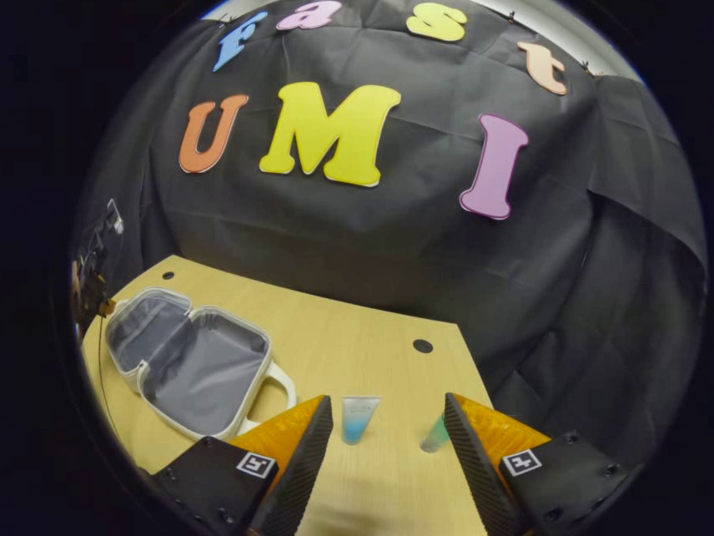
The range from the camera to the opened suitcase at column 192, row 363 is 40.8 centimetres.
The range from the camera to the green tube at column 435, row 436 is 30.2 centimetres.
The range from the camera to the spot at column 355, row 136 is 57.5 centimetres.
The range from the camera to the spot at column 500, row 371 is 86.5 centimetres.
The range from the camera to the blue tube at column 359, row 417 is 30.3 centimetres.
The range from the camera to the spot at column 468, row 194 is 60.1 centimetres.
